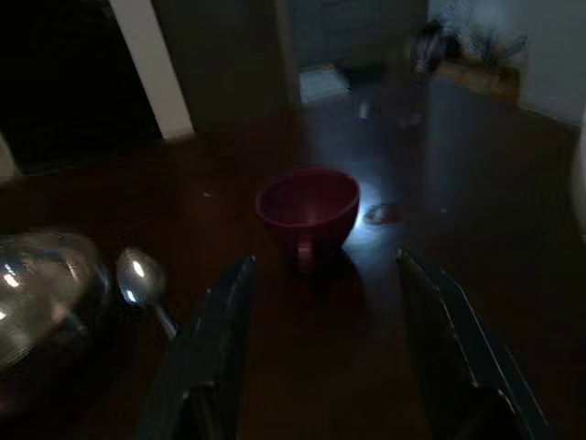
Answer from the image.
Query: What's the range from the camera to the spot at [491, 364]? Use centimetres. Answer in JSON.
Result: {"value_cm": 6.8}
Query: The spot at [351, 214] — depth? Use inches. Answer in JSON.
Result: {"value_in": 13.0}
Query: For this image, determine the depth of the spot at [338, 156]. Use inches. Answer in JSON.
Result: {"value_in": 20.8}
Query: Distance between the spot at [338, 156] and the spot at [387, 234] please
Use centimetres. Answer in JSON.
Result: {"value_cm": 18.5}
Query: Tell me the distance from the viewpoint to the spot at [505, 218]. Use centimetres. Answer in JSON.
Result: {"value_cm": 37.7}
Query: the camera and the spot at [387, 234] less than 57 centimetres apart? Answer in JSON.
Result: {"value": true}
